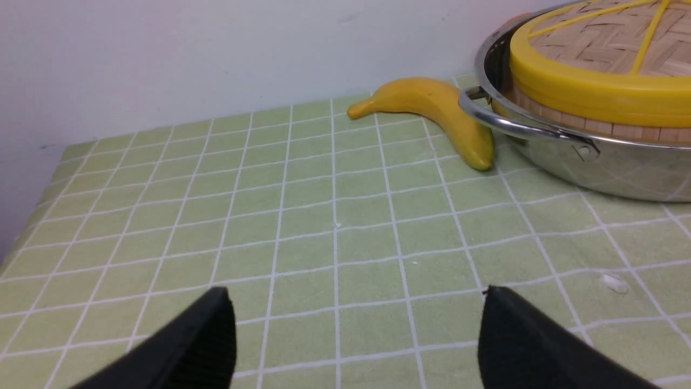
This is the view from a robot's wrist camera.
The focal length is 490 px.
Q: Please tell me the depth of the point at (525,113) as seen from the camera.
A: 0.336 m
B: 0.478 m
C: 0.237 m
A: A
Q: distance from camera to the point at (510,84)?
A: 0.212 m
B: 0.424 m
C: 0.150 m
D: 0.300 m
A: B
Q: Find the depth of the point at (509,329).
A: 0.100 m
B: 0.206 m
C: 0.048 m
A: A
